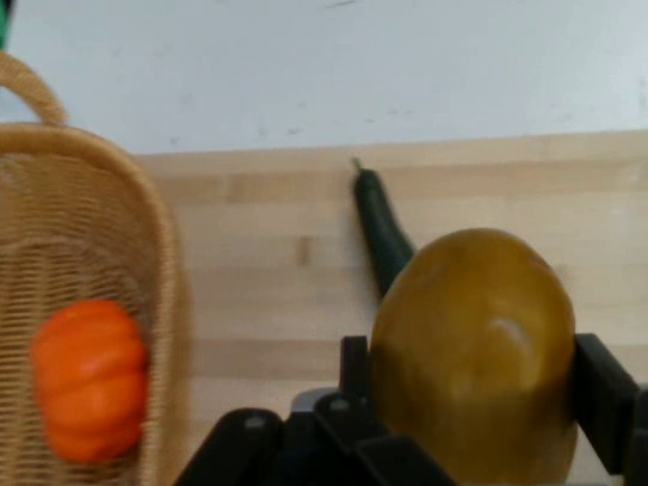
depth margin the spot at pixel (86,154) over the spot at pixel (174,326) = 68 mm
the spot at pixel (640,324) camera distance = 387 mm
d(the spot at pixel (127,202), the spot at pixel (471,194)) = 212 mm
